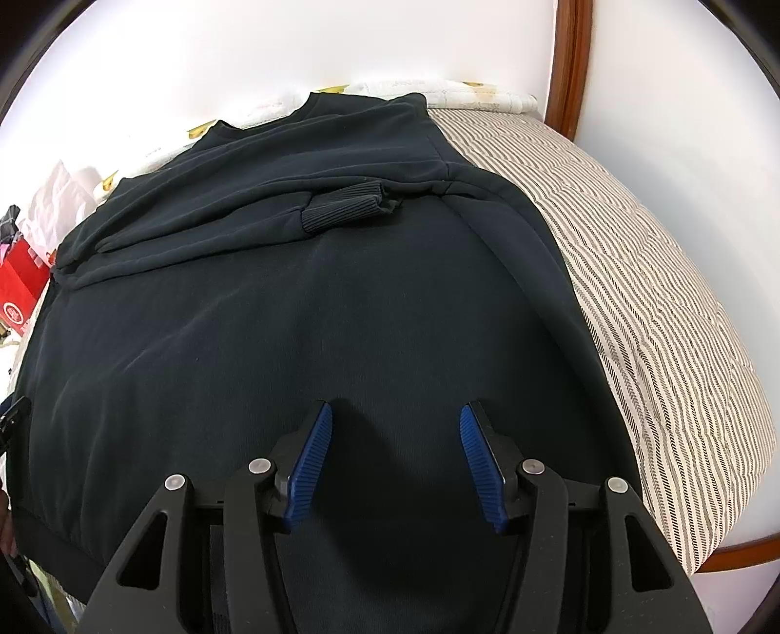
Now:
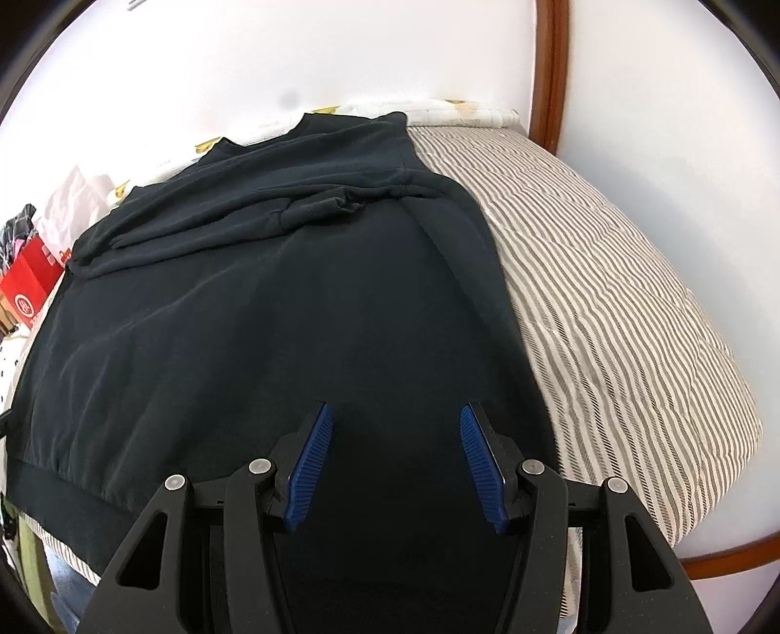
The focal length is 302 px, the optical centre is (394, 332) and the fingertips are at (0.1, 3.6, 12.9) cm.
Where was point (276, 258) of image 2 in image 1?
[305, 269]
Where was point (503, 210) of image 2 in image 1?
[549, 212]
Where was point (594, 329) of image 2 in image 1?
[653, 358]
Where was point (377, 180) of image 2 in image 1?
[415, 174]
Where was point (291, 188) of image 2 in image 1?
[311, 180]
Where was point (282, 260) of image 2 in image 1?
[314, 272]
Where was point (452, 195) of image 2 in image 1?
[507, 198]
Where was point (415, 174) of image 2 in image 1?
[459, 169]
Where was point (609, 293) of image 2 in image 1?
[660, 313]
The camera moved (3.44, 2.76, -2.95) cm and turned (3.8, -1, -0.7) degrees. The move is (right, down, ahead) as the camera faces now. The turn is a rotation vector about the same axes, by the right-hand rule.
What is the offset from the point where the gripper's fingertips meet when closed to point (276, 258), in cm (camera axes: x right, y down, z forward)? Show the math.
Same point in image 1: (305, 269)
Lens distortion: too large to triangulate
Depth by eye ≈ 18.8 cm
Right of the camera ≈ -8.0 cm
Down from the camera ≈ -5.0 cm
Offset = (right, down, depth) - fingertips = (-8.0, -5.0, 18.8) - (0.1, 3.6, 12.9) = (-8.1, -8.6, 5.9) cm
Would the fingertips close on that exact spot? no
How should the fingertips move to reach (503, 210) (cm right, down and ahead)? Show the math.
Same point in image 1: (549, 212)
Lens distortion: too large to triangulate
Depth by eye ≈ 24.2 cm
Right of the camera ≈ 9.8 cm
Down from the camera ≈ -10.9 cm
Offset = (right, down, depth) - fingertips = (9.8, -10.9, 24.2) - (0.1, 3.6, 12.9) = (9.7, -14.5, 11.3) cm
Would the fingertips close on that exact spot? no
